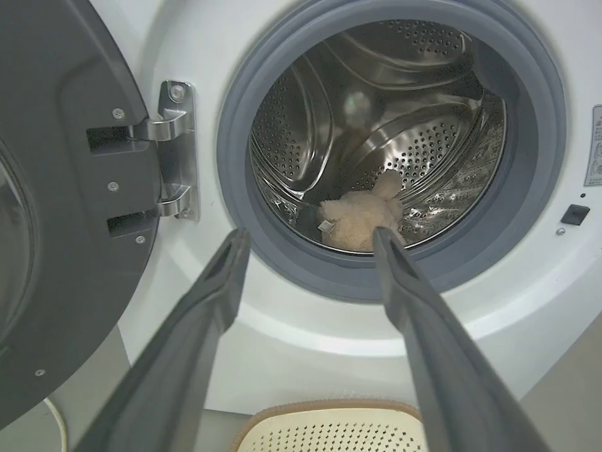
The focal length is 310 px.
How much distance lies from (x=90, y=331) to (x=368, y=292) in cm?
29.7

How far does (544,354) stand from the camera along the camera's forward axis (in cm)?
39.2

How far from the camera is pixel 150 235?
290mm

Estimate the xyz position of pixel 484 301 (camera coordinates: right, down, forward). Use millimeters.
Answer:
(232, 97, 375)

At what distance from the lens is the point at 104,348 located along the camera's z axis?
24.98 inches

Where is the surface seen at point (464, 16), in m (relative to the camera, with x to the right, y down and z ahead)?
(0.126, -0.163, 0.221)

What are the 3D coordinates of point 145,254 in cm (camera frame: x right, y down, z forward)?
(-14.7, 2.7, 29.5)

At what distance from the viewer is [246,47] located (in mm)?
254

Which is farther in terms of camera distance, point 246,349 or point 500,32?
point 246,349

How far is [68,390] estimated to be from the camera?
0.570 metres

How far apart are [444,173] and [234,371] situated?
0.586 metres

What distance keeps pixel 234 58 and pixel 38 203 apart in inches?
7.31

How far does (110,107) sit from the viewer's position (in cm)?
22.0

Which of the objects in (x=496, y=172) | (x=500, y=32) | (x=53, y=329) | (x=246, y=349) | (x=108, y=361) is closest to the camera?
(x=500, y=32)

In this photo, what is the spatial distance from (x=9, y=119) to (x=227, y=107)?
0.493 ft

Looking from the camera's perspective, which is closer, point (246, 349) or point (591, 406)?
point (246, 349)

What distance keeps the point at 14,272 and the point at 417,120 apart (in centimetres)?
68.2

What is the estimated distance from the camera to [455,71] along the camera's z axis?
1.897 ft

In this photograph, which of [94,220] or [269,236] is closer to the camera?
[94,220]

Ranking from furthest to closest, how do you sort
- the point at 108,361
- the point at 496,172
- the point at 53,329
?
the point at 108,361 > the point at 496,172 > the point at 53,329

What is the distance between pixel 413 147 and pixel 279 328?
0.500 meters

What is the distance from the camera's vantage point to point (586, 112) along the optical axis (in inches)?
9.78

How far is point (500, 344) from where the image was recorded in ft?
1.263
